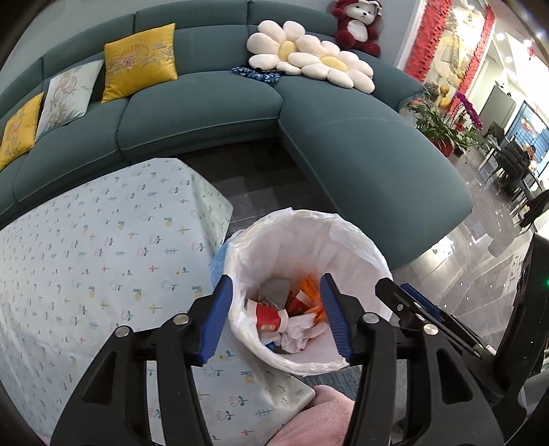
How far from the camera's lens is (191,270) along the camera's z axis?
288mm

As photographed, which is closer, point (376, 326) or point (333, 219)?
point (376, 326)

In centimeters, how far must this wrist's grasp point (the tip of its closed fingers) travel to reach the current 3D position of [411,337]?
8.8

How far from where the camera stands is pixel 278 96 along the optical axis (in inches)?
31.46

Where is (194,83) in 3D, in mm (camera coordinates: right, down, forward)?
(-363, -627, 748)

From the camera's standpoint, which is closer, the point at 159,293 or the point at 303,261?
the point at 159,293

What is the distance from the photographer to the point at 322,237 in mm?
372

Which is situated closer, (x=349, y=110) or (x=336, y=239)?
(x=336, y=239)

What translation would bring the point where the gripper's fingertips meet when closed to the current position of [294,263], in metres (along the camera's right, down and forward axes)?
(0.040, 0.050, 0.303)

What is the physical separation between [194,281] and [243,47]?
1302mm

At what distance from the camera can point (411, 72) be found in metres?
1.097

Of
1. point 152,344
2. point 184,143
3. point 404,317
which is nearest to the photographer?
point 152,344

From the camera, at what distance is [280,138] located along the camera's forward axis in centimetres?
86.0

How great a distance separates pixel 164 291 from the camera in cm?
26.4

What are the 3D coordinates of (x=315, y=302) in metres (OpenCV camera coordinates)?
(0.085, 0.168, 0.417)

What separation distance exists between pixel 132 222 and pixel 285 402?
0.384 m

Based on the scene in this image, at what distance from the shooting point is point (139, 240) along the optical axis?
0.986 feet

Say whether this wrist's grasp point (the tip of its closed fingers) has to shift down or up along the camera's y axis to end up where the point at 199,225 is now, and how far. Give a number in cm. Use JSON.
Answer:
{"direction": "up", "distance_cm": 3.0}

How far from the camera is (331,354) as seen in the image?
282 mm

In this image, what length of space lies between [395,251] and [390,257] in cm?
1.9

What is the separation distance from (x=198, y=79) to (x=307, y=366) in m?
1.102

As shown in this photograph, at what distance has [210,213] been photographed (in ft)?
1.600

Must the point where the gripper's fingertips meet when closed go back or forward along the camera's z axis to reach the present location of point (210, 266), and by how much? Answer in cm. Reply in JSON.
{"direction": "forward", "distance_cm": 16.8}

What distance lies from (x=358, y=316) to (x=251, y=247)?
0.823 ft

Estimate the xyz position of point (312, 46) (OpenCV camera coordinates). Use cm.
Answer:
(22.4, -107.3, 93.9)

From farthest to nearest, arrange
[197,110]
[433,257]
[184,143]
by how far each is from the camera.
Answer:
[433,257] → [184,143] → [197,110]

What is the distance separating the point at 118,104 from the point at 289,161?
3.144 feet
